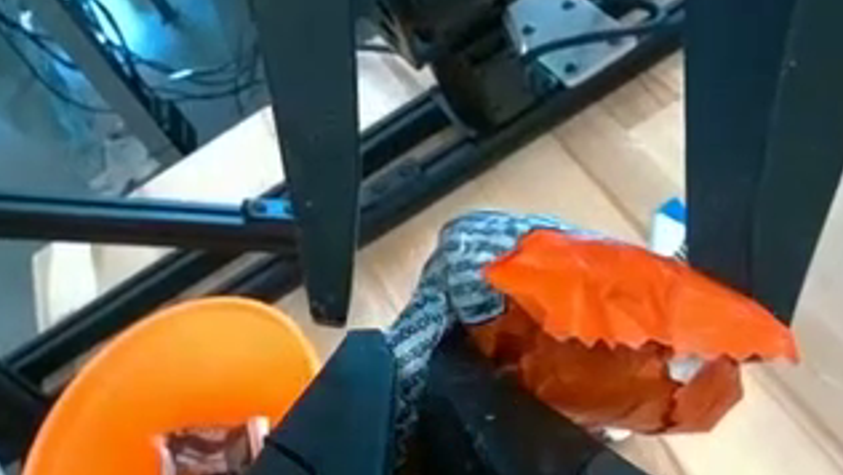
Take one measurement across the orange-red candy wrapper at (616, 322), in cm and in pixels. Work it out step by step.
Actual span ~ 4.2 cm
Endpoints: (396, 322), (777, 322)
Span in the image = 777 - 396 = 381 px
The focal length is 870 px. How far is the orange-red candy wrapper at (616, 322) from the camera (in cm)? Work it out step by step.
Distance from the camera = focal length * actual span / span in the image = 870 * 4.2 / 381 = 9.6 cm
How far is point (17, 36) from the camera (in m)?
1.719
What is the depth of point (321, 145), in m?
0.095
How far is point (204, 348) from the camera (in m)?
0.408
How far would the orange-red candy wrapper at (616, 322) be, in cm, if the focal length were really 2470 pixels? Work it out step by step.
Distance from the camera = focal length * actual span / span in the image = 2470 * 4.2 / 381 = 27.2 cm
